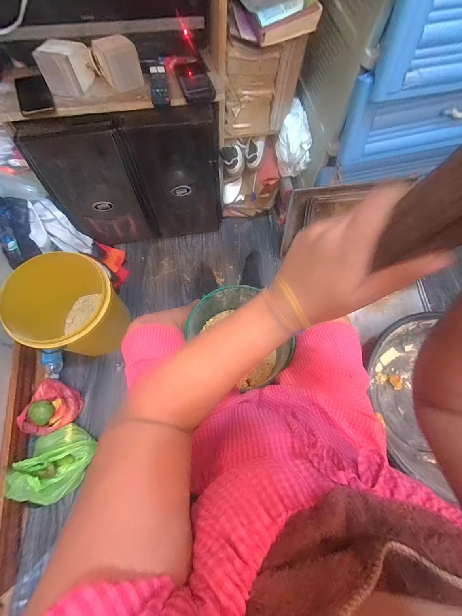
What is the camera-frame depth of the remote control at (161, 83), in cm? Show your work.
Edge pixels: (156, 65), (162, 107)
Real size parallel to the image plane: about 11.3 cm
Size in pixels = sqrt((162 - 156)^2 + (107 - 65)^2) = 42 px
Focal length: about 250 px
Depth = focal length * real size / size in pixels = 250 * 11.3 / 42 = 67.3 cm
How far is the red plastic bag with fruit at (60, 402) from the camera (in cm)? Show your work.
Edge pixels: (66, 384), (31, 436)
Real size parallel to the image plane: about 21.0 cm
Size in pixels = sqrt((66 - 31)^2 + (436 - 384)^2) = 63 px
Depth = focal length * real size / size in pixels = 250 * 21.0 / 63 = 83.3 cm
